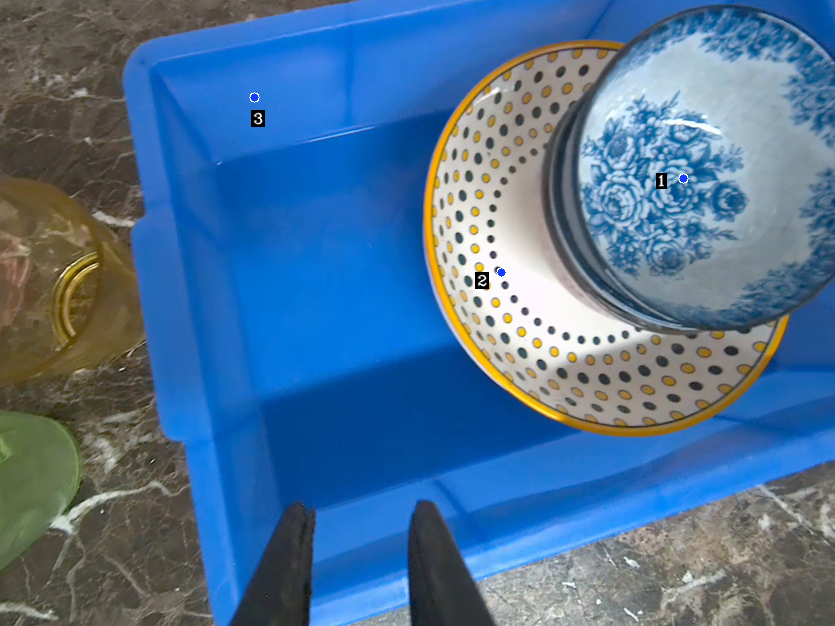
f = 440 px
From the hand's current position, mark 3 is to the left.
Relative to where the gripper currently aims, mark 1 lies 16 centimeters to the right and 4 centimeters up.
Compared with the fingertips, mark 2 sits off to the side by 9 centimeters to the right.
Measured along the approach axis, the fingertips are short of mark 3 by 19 centimeters.
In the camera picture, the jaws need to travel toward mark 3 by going up.
